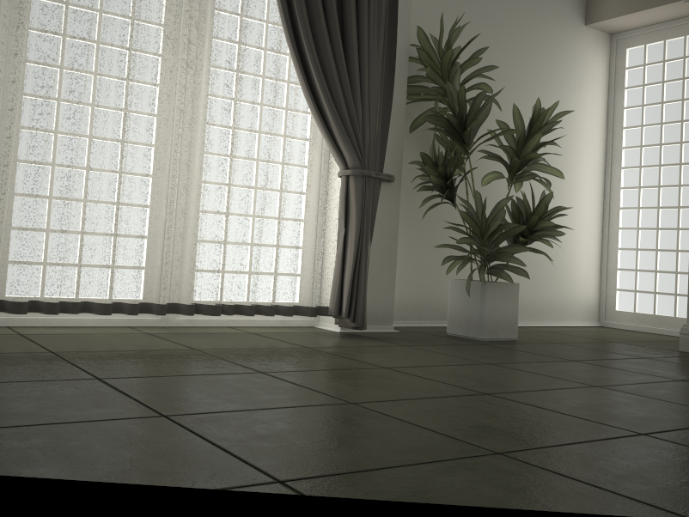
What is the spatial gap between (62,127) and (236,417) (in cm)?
207

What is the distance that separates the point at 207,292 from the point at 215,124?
905 millimetres

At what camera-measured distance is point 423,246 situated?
210 inches

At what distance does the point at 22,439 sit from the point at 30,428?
106mm

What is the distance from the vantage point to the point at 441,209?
5418mm

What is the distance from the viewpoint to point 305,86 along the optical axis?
4.11 meters

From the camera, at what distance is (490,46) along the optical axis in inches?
222

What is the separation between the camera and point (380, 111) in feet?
14.7

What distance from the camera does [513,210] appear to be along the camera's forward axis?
187 inches

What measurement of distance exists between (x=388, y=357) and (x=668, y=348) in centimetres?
231

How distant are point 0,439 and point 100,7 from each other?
2878 millimetres

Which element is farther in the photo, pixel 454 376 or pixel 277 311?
pixel 277 311

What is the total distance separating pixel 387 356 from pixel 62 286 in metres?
1.58

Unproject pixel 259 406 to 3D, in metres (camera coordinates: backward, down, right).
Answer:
(-2.25, 0.43, -0.25)

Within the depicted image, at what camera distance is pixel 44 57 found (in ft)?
11.4

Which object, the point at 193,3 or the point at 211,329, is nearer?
the point at 193,3

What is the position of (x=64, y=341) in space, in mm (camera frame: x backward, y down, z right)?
(-3369, 366, -1242)

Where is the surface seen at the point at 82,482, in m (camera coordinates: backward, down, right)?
(-1.77, 0.51, -0.60)

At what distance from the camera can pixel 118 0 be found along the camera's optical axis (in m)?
3.71

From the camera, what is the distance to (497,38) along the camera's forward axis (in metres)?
5.68

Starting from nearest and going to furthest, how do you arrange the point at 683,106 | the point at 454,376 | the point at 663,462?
the point at 663,462
the point at 454,376
the point at 683,106

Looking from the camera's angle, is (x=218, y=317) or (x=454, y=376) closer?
(x=454, y=376)

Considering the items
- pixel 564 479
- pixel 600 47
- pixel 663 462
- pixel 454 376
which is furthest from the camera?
pixel 600 47
